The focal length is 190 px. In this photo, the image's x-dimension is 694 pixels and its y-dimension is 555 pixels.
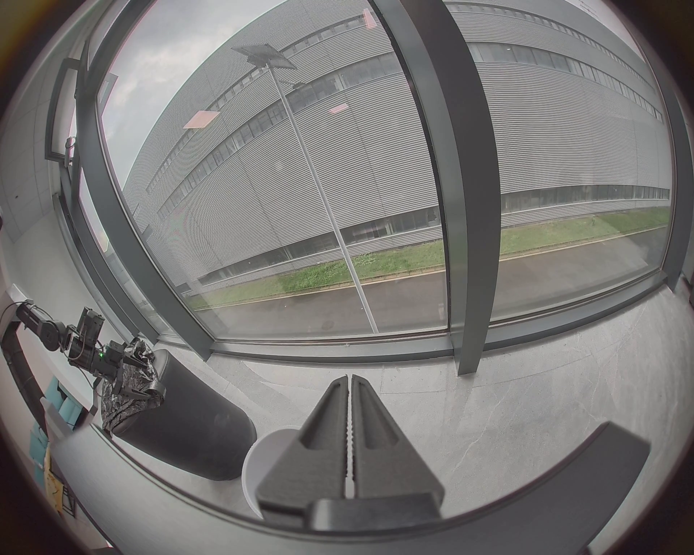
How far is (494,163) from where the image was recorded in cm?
20.7

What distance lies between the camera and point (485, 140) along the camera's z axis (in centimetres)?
19.3
